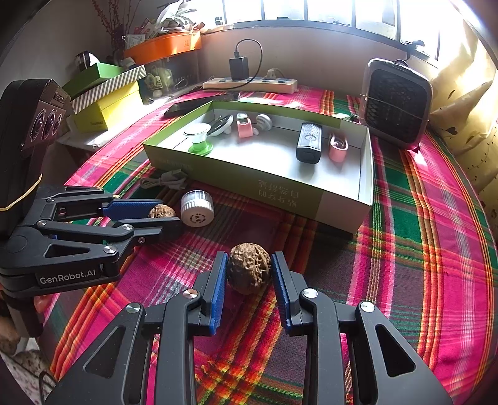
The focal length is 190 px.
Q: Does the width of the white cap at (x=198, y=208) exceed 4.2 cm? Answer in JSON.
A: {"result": false}
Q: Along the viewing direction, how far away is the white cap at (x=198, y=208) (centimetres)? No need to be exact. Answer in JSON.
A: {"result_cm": 14}
